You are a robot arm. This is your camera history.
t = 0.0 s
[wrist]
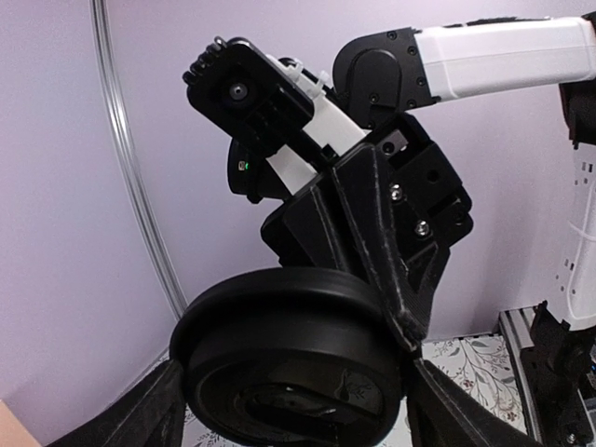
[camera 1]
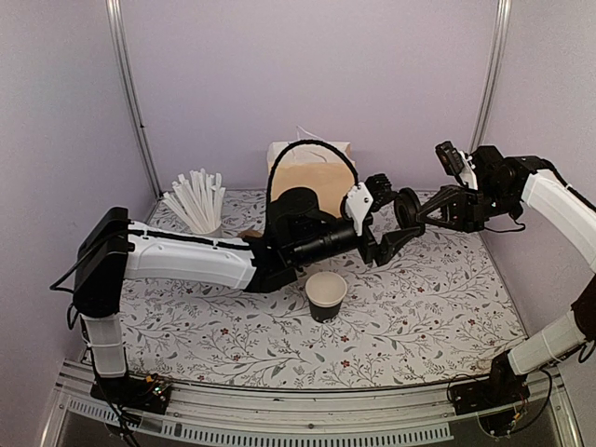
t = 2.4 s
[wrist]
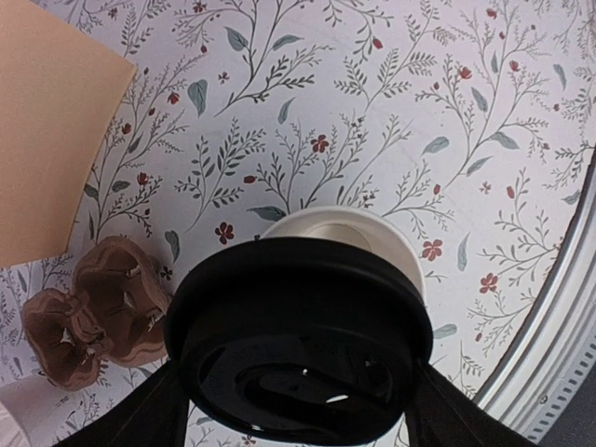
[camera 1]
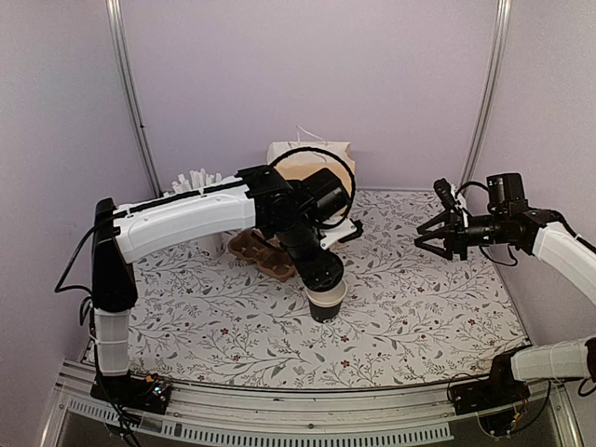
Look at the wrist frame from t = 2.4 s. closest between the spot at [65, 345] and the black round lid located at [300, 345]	the black round lid located at [300, 345]
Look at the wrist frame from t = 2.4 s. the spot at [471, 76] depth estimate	22.5 cm
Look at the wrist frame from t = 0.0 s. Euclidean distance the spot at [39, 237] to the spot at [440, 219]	62.3 cm
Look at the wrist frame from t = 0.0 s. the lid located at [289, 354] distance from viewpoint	7.2 cm
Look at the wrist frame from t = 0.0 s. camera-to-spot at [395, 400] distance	7.7 cm
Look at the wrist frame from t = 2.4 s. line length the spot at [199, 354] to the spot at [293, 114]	20.8 cm
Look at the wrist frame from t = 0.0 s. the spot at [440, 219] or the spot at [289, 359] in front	the spot at [289, 359]
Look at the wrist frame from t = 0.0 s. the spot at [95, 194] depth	58.3 cm
